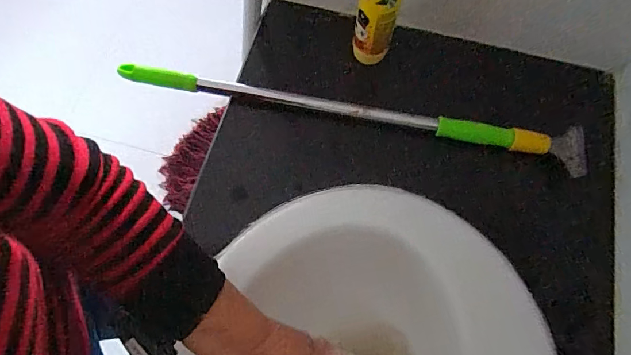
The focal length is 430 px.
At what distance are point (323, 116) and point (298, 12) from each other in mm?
204

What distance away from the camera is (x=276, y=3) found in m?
0.685

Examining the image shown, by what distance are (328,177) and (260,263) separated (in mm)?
153

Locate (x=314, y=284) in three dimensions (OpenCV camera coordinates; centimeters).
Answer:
(-0.1, 13.6, 54.7)

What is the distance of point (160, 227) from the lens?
1.167ft

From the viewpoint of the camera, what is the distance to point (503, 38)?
2.098 ft

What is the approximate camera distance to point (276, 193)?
1.987 ft

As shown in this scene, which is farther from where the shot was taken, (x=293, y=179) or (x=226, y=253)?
(x=293, y=179)

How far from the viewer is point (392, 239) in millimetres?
537

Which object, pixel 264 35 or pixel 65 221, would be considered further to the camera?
pixel 264 35

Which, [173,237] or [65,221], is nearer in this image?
[65,221]

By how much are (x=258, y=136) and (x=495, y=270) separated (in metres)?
0.352

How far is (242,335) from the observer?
0.398 metres

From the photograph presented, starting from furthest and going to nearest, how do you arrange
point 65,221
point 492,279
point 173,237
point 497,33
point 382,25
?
point 497,33
point 382,25
point 492,279
point 173,237
point 65,221

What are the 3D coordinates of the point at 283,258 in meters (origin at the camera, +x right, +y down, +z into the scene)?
(-0.041, 0.103, 0.547)

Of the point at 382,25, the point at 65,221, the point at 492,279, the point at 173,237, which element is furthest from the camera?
the point at 382,25

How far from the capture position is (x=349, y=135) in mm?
598

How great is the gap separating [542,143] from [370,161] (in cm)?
22.7

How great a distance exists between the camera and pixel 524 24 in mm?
618

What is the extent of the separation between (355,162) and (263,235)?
6.49 inches

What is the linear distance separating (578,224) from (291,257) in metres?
0.385

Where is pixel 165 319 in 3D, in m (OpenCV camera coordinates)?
(-0.136, 0.129, 0.390)

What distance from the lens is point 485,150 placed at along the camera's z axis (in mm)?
588
